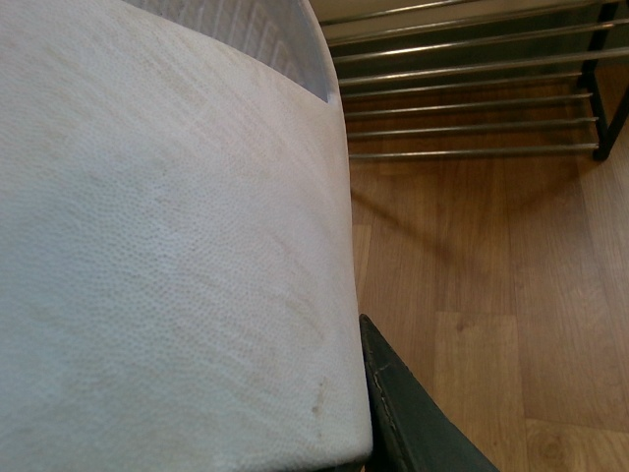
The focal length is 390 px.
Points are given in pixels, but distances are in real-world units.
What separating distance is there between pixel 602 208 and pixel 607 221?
2.1 cm

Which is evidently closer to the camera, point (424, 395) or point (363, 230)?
point (424, 395)

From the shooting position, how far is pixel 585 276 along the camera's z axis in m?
0.488

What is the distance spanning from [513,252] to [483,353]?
0.147 m

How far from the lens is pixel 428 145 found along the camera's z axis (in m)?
0.652

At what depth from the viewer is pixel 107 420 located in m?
0.070

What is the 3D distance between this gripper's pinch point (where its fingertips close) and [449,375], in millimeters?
434

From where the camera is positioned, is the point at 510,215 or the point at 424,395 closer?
the point at 424,395

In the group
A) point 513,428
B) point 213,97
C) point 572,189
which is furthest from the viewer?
point 572,189

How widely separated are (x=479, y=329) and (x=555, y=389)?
0.335 feet

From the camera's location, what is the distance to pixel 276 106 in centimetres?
6.8

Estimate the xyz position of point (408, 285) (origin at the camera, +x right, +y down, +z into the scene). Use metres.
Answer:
(0.131, 0.063, 0.549)

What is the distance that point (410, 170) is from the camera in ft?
2.091

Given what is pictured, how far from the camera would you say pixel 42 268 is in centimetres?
7.7

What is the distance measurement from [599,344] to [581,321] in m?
0.031

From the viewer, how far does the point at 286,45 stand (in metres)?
0.098

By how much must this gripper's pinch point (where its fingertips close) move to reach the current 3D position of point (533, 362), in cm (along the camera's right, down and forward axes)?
(25.1, 12.2, 36.0)

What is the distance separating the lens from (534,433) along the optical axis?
1.406 feet

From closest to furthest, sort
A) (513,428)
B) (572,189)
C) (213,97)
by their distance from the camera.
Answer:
(213,97) → (513,428) → (572,189)

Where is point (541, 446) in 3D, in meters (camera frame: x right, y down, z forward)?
(0.246, 0.224, 0.422)

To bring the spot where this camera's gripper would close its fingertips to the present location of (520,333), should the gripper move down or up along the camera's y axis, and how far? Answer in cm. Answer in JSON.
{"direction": "down", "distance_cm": 9.2}

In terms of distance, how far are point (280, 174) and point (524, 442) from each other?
0.492 m

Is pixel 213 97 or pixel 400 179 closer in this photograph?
pixel 213 97

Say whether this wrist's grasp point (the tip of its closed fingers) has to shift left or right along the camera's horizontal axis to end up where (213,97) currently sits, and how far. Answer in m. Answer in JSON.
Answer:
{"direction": "left", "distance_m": 0.024}

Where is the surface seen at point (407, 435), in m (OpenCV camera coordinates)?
(0.014, 0.030, 0.061)

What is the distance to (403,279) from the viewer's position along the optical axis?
1.819 feet
